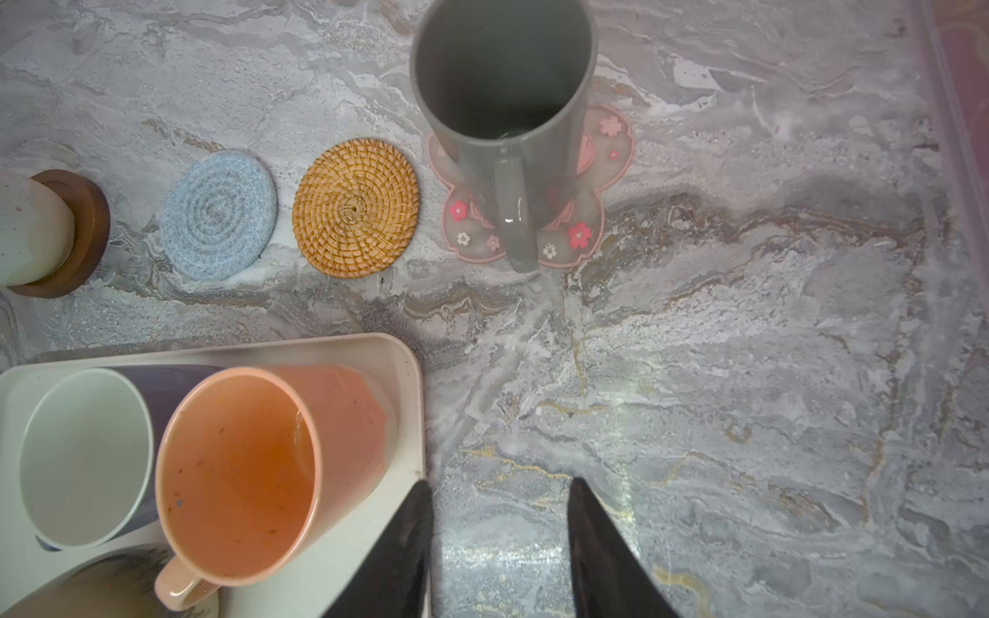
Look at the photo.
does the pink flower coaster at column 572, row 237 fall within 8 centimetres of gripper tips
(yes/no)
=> no
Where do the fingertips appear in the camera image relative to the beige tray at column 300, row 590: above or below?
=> above
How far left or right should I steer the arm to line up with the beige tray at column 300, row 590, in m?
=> 0.136 metres left
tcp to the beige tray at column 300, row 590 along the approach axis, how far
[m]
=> 0.071 metres
